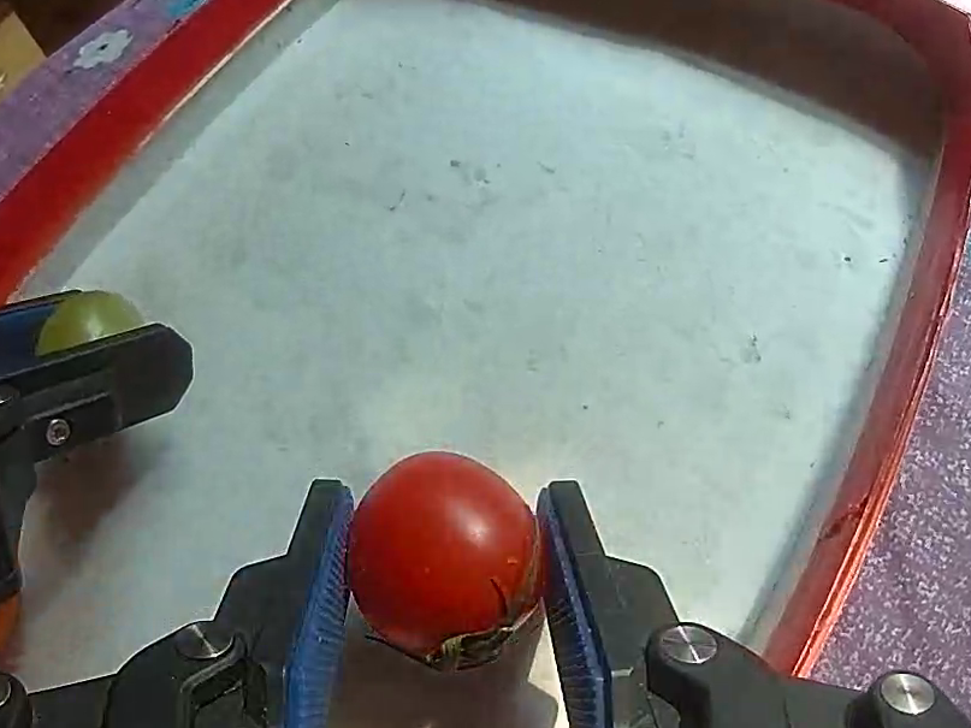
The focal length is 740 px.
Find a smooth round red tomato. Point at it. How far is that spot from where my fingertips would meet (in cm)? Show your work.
Where the fingertips would meet: pixel (441, 515), depth ~ 12.9 cm
Smooth round red tomato: pixel (444, 560), depth ~ 10.0 cm
Forward = object depth - fingertip depth = 10.0 - 12.9 = -2.9 cm
Right of the fingertips ~ 0.0 cm
Down from the fingertips ~ -0.2 cm
Total distance = sqrt(forward**2 + right**2 + down**2) = sqrt((-2.9)**2 + 0.0**2 + (-0.2)**2) = 2.9 cm
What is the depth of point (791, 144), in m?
0.166
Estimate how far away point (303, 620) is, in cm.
8.5
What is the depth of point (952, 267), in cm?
11.2
